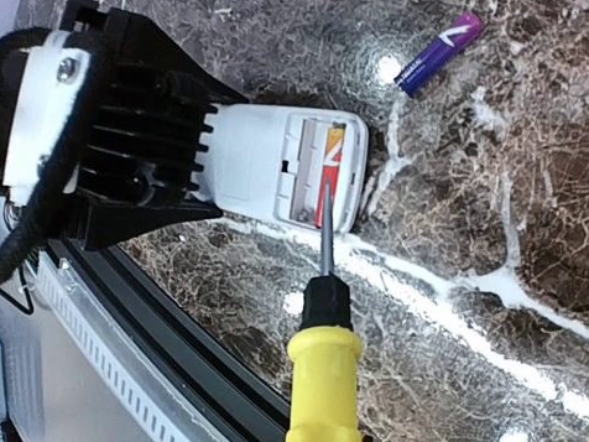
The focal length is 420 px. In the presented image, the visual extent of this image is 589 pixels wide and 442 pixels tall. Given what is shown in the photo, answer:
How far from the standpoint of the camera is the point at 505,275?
0.484 feet

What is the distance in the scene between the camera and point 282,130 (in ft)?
0.605

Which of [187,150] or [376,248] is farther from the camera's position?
[376,248]

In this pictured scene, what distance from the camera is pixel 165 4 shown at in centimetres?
26.3

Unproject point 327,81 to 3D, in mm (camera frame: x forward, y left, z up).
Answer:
(191, -15, 65)

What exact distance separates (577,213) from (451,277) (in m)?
0.057

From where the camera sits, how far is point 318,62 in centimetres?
19.3

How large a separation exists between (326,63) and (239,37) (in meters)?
0.063

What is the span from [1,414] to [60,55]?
2.477ft

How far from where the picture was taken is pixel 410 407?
172 mm

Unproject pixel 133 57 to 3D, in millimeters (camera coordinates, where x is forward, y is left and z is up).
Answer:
(155, 66, 66)

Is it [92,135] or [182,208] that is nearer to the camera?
[92,135]

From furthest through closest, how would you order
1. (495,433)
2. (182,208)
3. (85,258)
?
1. (85,258)
2. (182,208)
3. (495,433)

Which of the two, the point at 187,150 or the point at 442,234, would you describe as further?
the point at 442,234

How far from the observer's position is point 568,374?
0.132 m

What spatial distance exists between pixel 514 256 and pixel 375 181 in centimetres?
6.6

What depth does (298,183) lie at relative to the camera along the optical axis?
0.185 meters

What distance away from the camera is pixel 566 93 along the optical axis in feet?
0.429

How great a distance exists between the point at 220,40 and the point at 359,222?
0.447 feet

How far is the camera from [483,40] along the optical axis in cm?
14.8

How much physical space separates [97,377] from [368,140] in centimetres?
31.3

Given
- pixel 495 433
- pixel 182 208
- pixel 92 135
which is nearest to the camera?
pixel 92 135

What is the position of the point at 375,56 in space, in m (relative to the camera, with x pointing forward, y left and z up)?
(0.176, -0.035, 0.073)
